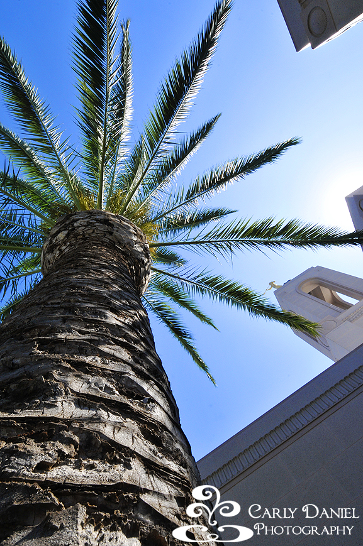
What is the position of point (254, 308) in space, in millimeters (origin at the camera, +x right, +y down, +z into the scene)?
(1531, 752, 6734)

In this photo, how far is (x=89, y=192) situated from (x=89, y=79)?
2094 millimetres

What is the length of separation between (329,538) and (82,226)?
15.8 feet

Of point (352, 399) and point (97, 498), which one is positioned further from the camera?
point (352, 399)

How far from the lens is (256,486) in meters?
4.74

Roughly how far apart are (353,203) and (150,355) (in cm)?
970

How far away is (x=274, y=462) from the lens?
16.3 ft

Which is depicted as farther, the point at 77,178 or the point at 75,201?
the point at 77,178

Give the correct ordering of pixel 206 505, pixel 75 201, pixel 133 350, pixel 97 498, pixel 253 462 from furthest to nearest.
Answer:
pixel 75 201
pixel 253 462
pixel 133 350
pixel 206 505
pixel 97 498

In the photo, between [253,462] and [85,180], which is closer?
[253,462]

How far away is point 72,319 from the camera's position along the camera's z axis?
63.4 inches

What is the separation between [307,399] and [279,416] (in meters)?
0.62

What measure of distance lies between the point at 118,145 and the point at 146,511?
6.37 metres

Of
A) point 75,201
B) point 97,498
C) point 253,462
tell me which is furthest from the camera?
point 75,201

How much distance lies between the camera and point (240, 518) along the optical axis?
446 cm

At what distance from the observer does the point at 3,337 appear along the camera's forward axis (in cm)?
155

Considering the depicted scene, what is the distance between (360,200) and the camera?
9164mm

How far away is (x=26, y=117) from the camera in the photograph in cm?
587

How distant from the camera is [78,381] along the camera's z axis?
45.1 inches

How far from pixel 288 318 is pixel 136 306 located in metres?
5.10

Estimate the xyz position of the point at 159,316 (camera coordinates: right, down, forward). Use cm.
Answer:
(-52, 105, 763)

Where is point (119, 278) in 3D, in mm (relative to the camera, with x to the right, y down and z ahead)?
(-502, 41, 2586)

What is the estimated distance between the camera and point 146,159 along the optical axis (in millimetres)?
6867
